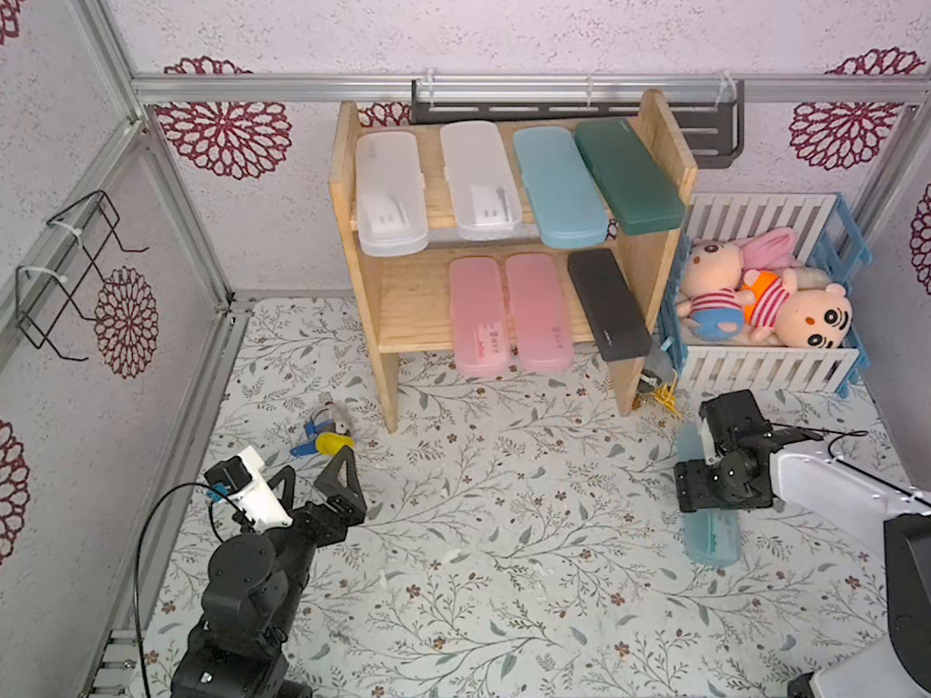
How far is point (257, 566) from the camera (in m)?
0.556
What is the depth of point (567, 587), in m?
0.880
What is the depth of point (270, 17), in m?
0.887
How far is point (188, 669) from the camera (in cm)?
56.3
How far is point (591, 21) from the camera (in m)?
0.902
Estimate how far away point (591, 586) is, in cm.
88.4
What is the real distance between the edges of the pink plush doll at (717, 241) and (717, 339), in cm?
16.9
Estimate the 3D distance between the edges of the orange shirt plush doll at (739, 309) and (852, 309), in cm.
16.7
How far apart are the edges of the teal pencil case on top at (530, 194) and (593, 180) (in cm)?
8.0
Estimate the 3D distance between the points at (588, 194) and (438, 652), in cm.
60.6
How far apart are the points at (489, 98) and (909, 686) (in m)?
0.851
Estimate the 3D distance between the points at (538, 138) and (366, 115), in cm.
34.8
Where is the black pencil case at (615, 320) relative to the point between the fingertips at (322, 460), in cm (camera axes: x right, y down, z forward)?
37.1, -17.2, 13.6
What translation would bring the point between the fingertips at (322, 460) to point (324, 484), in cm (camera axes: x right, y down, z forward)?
2.8, 0.8, -9.7
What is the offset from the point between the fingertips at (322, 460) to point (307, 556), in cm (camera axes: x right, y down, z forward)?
1.0, 8.3, -9.7
